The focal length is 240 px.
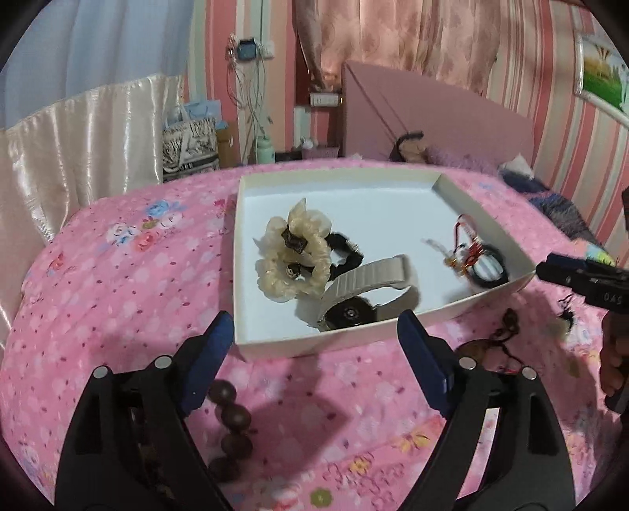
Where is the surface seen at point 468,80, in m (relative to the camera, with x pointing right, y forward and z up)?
(1.059, 1.101, 1.166)

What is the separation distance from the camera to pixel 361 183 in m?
0.350

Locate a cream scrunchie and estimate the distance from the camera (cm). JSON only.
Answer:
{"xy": [293, 258], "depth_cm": 21.7}

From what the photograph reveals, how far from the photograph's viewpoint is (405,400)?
0.139 m

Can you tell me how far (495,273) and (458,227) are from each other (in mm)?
86

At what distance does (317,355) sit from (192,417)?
10.3 cm

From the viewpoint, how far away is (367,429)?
0.406ft

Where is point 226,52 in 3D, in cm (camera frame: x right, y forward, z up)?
(-41.7, 80.8, 94.4)

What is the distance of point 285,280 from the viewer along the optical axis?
208 mm

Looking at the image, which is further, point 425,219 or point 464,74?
point 464,74

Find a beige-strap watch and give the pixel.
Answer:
[370,293]

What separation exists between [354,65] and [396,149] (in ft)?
1.674

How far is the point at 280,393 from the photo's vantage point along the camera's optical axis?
0.143m

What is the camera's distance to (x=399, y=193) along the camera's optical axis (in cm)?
35.6

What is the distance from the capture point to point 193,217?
0.943 ft

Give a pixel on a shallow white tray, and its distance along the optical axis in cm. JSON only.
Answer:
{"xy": [356, 186], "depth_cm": 35.0}

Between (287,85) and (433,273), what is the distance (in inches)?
46.10

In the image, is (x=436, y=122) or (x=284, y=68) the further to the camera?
(x=436, y=122)

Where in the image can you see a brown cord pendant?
(497, 344)

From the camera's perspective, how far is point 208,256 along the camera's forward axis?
0.238 m

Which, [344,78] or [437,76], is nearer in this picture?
[344,78]
